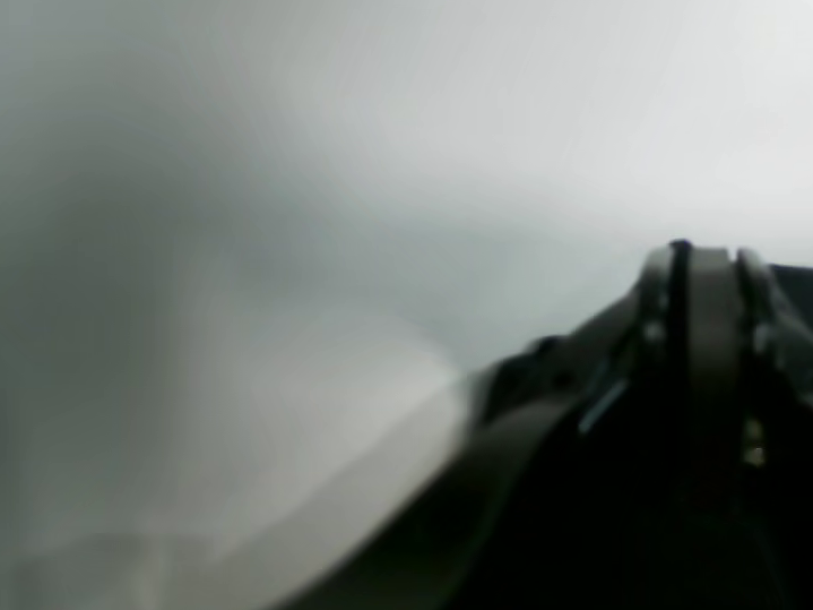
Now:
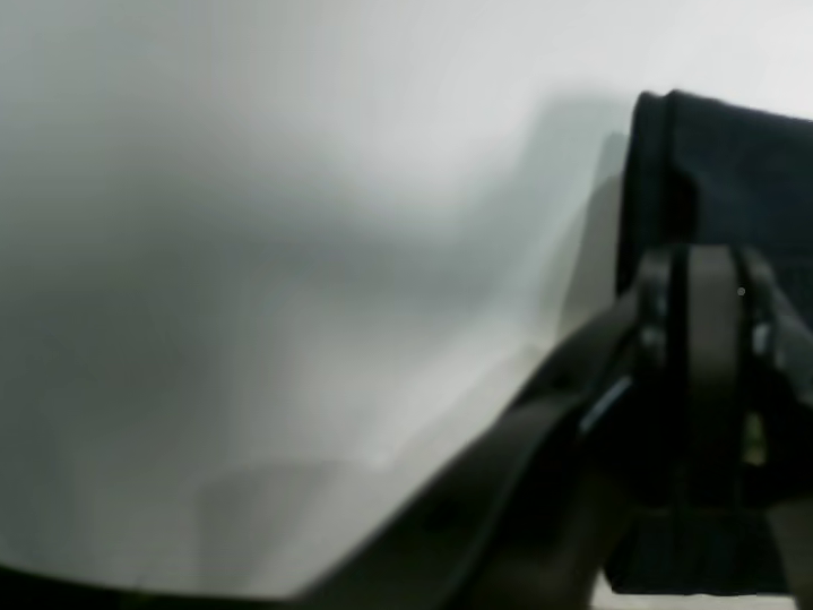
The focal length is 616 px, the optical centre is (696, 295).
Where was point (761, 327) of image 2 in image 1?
on the gripper
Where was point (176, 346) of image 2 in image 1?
out of view
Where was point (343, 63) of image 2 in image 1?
[101, 424]
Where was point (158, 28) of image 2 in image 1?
out of view
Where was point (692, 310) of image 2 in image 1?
on the gripper
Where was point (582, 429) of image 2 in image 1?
on the gripper
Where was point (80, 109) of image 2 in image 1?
out of view
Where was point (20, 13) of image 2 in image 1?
out of view
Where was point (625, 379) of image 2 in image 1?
on the gripper
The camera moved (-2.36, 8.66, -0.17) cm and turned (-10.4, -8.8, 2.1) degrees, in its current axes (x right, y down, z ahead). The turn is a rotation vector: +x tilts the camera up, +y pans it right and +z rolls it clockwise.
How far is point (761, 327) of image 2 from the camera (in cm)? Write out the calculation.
In image 1: it moves with the camera, so can't triangulate
Depth by eye ≈ 9.9 cm
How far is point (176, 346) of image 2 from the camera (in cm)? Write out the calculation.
In image 1: out of view, so can't triangulate
Depth by eye ≈ 20.0 cm
